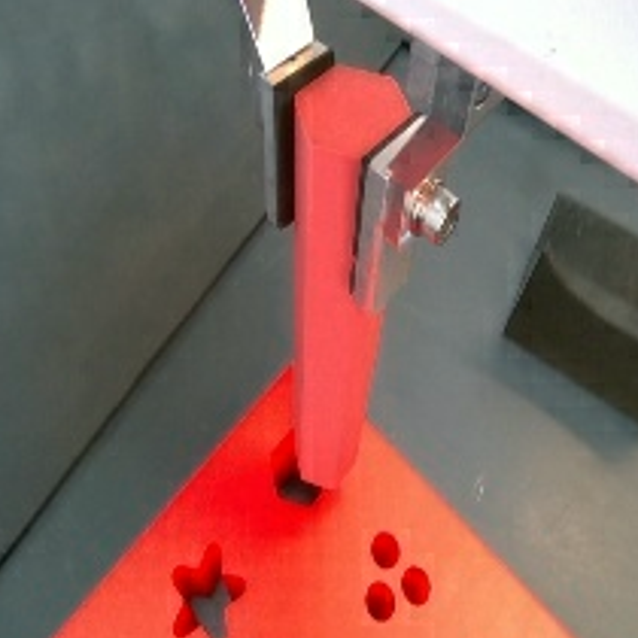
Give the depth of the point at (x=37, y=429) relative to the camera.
around 29.4 centimetres
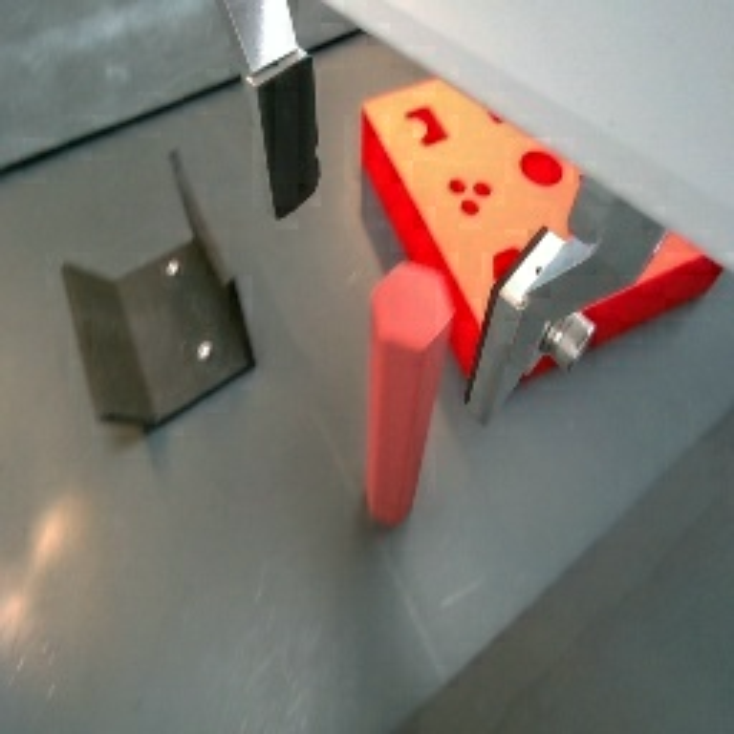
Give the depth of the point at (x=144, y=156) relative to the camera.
around 46.1 centimetres
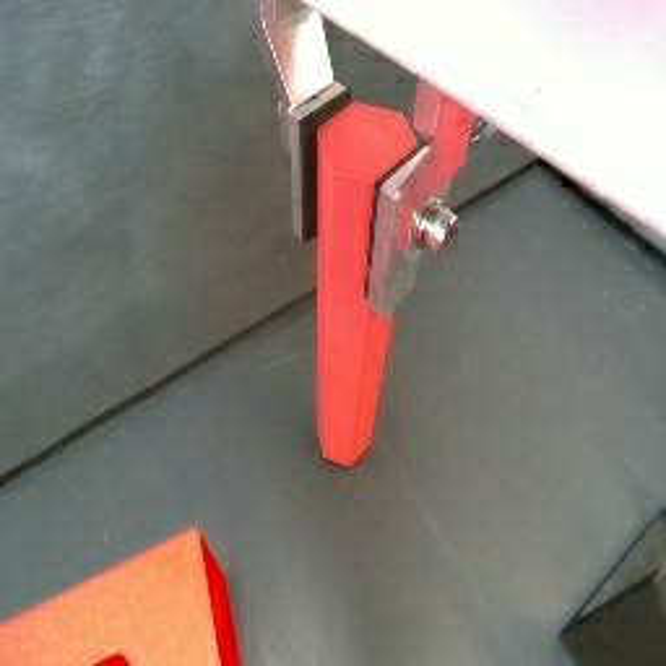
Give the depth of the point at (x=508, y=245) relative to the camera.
around 33.0 centimetres
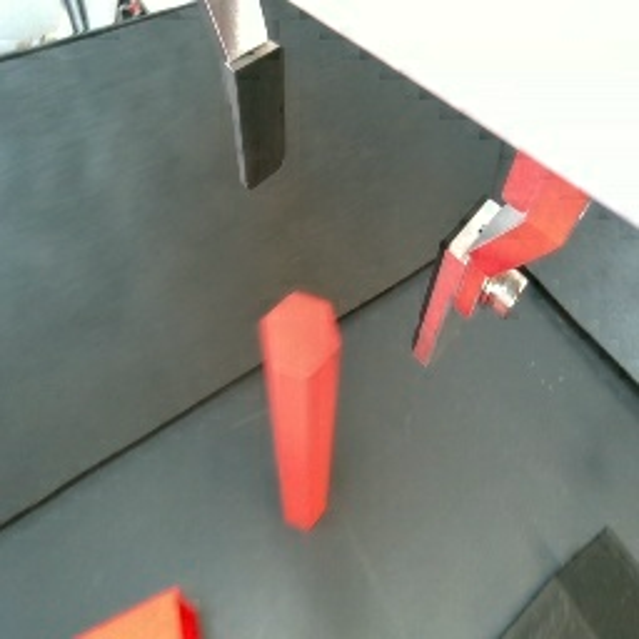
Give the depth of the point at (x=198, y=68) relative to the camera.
around 28.7 centimetres
